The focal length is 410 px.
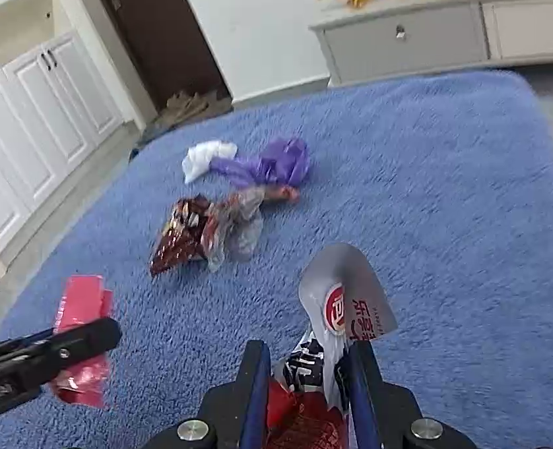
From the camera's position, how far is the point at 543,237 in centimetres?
21.6

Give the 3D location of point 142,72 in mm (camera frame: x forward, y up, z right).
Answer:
(2742, 1128, -1000)

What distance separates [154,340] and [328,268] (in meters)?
0.20

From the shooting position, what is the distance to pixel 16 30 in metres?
2.07

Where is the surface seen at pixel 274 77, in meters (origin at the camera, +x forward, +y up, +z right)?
(1.884, 0.714, -0.016)

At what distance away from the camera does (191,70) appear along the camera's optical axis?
2621 millimetres

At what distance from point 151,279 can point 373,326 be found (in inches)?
10.45

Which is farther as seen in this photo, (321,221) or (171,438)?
(321,221)

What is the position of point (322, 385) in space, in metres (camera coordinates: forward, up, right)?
(0.120, -0.050, 0.014)

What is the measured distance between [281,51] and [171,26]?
3.629 ft

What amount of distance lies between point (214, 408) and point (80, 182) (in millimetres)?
2652

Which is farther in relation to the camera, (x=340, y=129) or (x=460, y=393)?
(x=340, y=129)

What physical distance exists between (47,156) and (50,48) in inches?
29.23

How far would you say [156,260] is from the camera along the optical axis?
1.079 ft

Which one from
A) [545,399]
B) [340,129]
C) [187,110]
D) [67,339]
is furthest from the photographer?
[187,110]

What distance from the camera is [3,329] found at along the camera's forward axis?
40.3 centimetres

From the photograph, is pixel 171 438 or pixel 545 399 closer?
pixel 171 438

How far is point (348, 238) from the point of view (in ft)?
0.95

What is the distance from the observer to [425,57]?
1.35 metres

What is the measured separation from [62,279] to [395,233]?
37.8 centimetres

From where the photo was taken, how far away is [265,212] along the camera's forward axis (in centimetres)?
35.8

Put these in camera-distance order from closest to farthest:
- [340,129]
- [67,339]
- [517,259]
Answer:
[67,339]
[517,259]
[340,129]

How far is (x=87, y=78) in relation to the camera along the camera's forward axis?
98.01 inches
